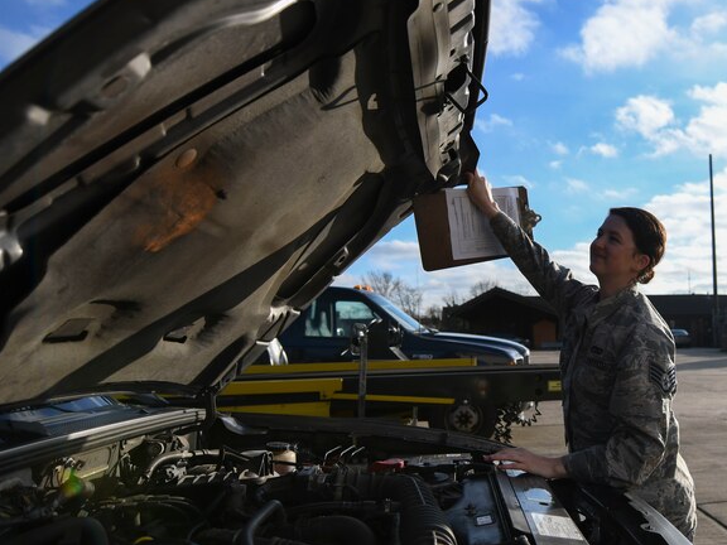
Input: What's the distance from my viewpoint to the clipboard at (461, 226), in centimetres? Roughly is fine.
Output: 227 cm.
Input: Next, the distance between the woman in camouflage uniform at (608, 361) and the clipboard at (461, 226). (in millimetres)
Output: Close to 521 mm.
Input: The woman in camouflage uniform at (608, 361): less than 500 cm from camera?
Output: yes
